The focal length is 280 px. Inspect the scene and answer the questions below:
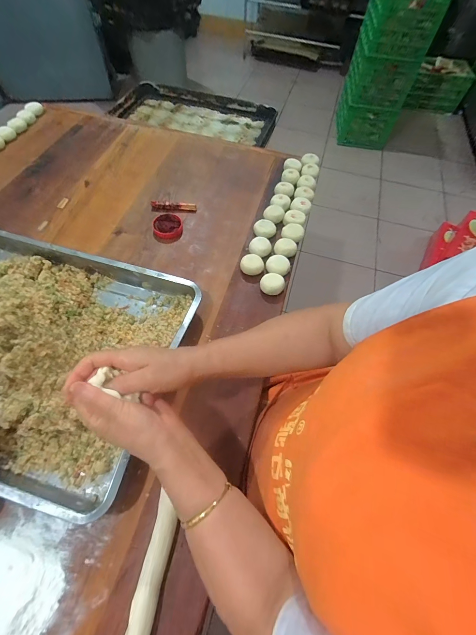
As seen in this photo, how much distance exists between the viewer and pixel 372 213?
5.309 feet

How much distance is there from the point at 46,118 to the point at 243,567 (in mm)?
1172

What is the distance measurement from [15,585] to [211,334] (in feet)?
1.37

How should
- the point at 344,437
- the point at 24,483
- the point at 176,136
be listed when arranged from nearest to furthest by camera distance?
1. the point at 344,437
2. the point at 24,483
3. the point at 176,136

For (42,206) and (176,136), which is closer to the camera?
(42,206)

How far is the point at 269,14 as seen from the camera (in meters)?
2.02

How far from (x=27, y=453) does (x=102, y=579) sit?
0.643ft

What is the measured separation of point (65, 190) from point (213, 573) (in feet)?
2.71

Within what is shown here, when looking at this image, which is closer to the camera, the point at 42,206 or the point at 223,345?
the point at 223,345

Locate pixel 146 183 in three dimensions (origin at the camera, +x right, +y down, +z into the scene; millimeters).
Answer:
(-241, -353, 744)

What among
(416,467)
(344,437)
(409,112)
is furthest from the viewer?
(409,112)

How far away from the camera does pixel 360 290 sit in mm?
1452

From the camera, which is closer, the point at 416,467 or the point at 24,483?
the point at 416,467

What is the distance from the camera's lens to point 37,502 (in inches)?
13.96

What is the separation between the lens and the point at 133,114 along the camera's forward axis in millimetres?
1130

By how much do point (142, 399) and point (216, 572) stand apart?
0.18 meters

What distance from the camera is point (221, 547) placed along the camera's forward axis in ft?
0.91

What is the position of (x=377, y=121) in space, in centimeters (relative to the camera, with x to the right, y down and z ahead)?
(80.5, -113.2, 163.6)

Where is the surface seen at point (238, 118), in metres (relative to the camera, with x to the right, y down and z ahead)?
(0.001, -0.780, 1.111)

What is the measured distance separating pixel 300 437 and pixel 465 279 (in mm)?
201

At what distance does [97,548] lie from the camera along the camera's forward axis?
0.38 metres

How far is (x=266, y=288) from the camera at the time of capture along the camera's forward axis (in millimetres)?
580

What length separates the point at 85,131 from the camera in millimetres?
819
